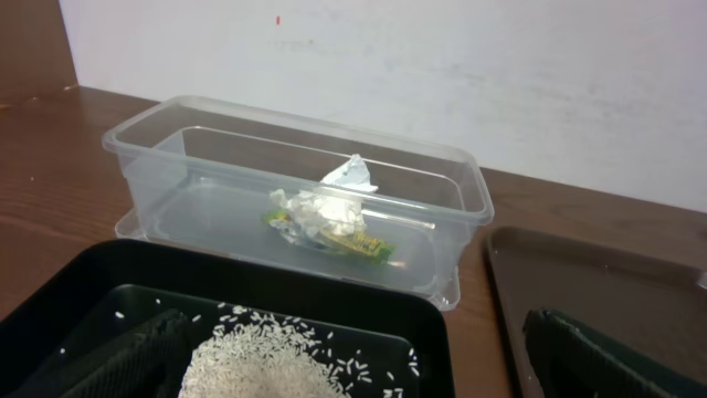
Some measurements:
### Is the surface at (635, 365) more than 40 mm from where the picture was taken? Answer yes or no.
yes

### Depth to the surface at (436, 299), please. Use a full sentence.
The distance between the camera and the surface at (436, 299) comes out to 330 mm.

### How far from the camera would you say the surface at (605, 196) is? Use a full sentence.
The picture puts the surface at (605, 196) at a depth of 601 mm.

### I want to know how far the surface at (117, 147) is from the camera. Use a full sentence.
From where the picture was taken, the surface at (117, 147) is about 273 mm away.

